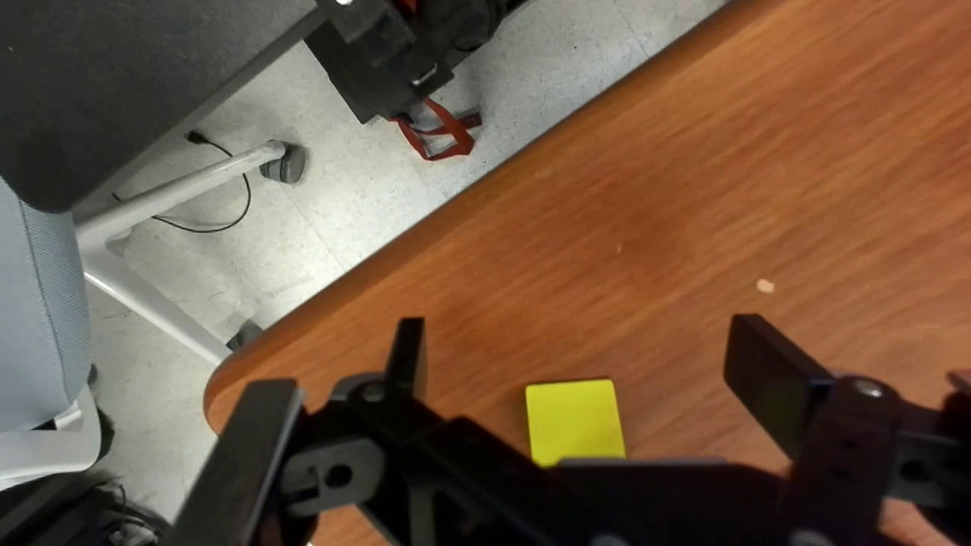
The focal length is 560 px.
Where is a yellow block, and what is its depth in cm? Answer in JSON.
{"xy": [574, 421], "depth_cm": 18.6}
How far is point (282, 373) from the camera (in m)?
0.19
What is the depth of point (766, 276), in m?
0.17
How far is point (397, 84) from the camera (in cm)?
75.2
